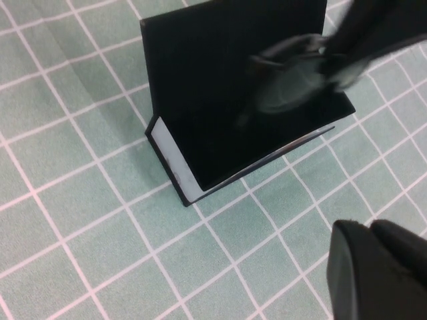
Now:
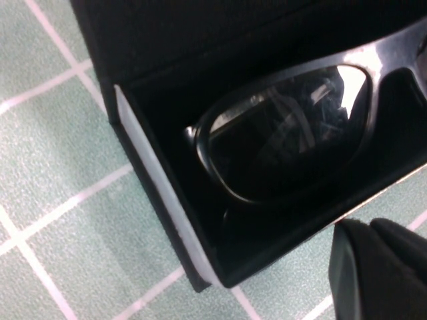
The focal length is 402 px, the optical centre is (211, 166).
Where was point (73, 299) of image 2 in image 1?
[120, 188]
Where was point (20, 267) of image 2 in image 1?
[98, 173]
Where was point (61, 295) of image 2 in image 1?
[115, 186]
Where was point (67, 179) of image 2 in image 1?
[119, 139]
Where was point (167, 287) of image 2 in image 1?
[159, 189]
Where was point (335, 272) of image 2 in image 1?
on the gripper
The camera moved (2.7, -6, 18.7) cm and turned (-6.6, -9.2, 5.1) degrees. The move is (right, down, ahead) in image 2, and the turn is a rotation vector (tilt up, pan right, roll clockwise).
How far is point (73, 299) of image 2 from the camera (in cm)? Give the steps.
In image 1: (120, 188)
Lens distortion: small
Without the rotation = (120, 188) rotated by (6.6, 9.2, -5.1) degrees = (186, 147)
Disparity in y = 147 - 299 = -152 px
Pixels from centre = 147 - 166 = -19 px
Depth = (focal length * move down - pixels from centre * move ahead) / disparity = (402 * (-6) - (-19) * 18.7) / (-152) = (-2412 - (-355.3)) / (-152) = -2056.7 / (-152) = 13.5 cm
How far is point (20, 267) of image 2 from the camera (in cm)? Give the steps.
In image 1: (98, 173)
Lens distortion: small
Without the rotation = (98, 173) rotated by (6.6, 9.2, -5.1) degrees = (164, 134)
Disparity in x = 164 - 20 = 144 px
Pixels from centre = 164 - 211 = -47 px
Depth = (focal length * move right - pixels from centre * move ahead) / disparity = (402 * 2.7 - (-47) * 18.7) / 144 = (1085.4 - (-878.9)) / 144 = 1964.3 / 144 = 13.6 cm
